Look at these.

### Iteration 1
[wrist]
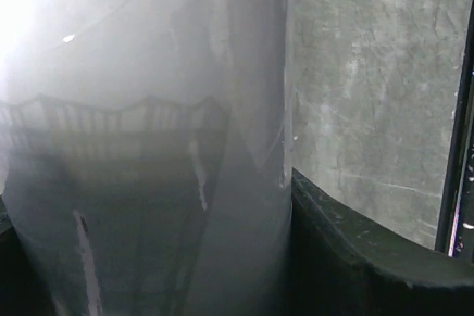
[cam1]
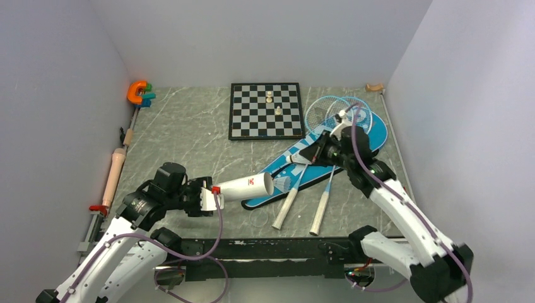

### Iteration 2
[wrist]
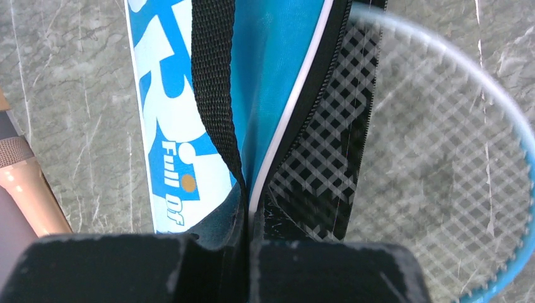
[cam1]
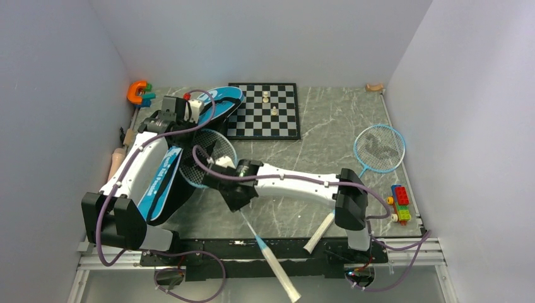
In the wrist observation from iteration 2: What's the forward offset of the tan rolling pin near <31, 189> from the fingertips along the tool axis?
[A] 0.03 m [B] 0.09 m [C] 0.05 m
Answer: B
